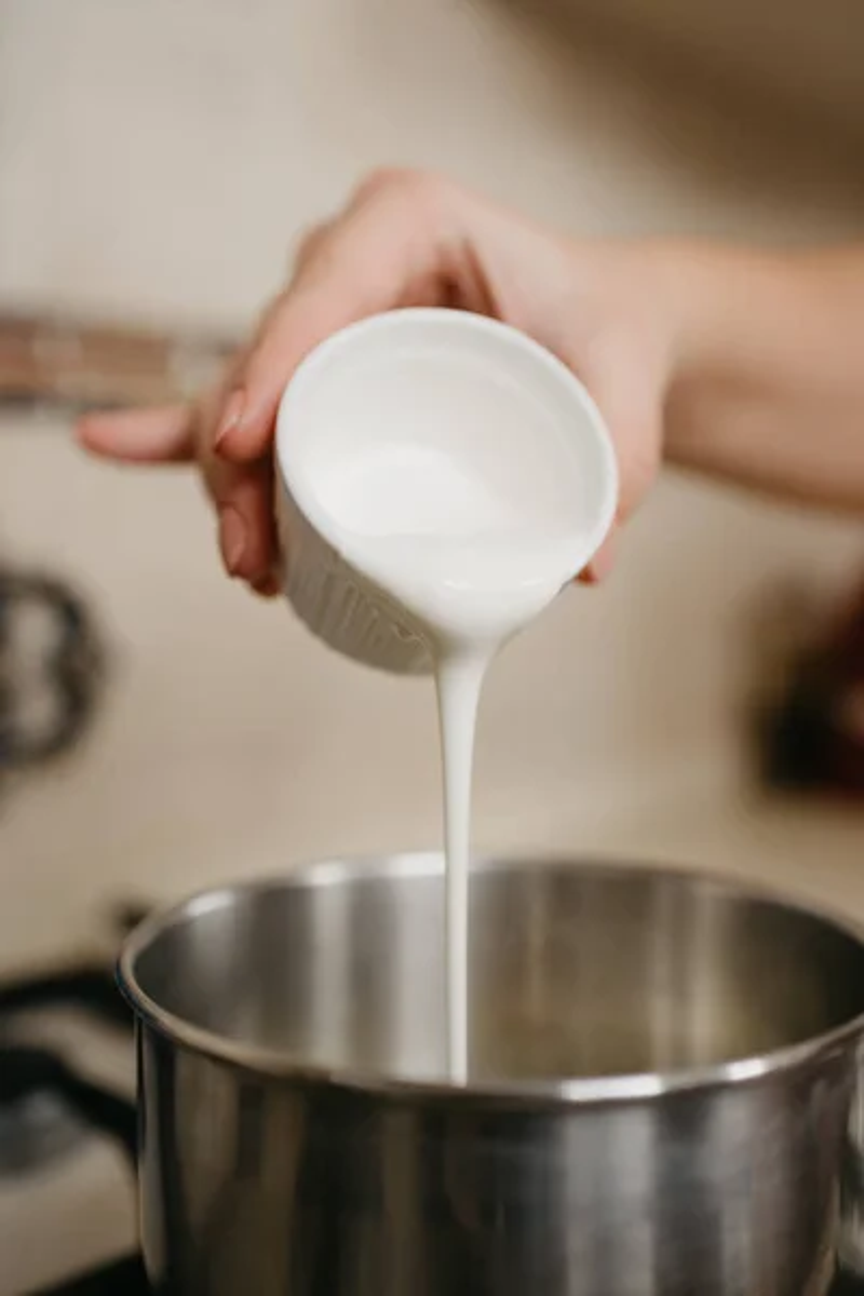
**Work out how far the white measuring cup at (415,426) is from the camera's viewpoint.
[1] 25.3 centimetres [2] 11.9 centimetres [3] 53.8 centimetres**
[3]

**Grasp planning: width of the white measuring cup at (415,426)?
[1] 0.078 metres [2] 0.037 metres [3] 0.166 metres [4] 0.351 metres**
[1]

